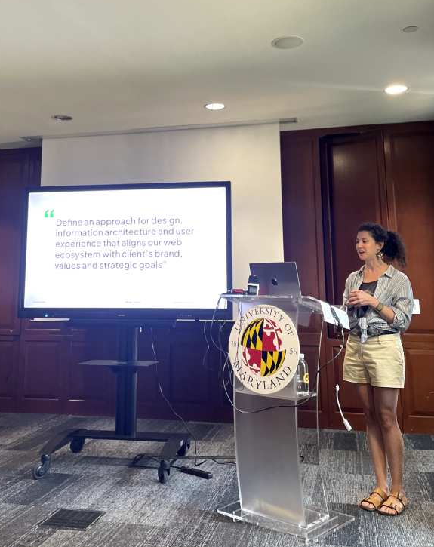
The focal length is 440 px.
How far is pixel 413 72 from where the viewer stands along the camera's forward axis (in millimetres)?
3078

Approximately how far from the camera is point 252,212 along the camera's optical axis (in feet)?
13.0

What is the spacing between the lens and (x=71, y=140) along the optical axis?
14.2ft

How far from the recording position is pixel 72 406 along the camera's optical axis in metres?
4.26

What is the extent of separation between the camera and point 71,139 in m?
4.34

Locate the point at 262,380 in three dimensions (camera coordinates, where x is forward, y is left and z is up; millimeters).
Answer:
(1993, -206, -487)

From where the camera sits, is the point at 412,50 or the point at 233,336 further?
the point at 412,50

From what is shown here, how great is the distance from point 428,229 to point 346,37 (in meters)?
1.89

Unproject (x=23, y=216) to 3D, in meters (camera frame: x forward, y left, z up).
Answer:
(3.34, 1.45, 0.43)

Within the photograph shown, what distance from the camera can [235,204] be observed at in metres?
3.99

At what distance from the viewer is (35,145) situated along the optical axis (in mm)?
4621

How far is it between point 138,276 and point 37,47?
158 cm

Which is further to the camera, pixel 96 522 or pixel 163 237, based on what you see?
pixel 163 237

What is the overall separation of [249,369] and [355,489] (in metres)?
1.11

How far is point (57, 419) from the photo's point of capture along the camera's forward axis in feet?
13.5

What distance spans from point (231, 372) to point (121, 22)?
6.77 feet

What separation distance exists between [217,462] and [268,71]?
269 centimetres

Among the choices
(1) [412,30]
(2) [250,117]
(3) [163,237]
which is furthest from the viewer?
(2) [250,117]

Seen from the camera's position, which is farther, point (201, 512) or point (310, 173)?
point (310, 173)

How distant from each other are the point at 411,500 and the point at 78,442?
2207 mm

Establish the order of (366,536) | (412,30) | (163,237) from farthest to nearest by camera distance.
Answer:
(163,237) → (412,30) → (366,536)

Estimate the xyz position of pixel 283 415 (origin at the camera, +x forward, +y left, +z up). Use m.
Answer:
(2.02, -0.31, -0.66)

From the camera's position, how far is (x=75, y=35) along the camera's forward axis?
8.70 feet
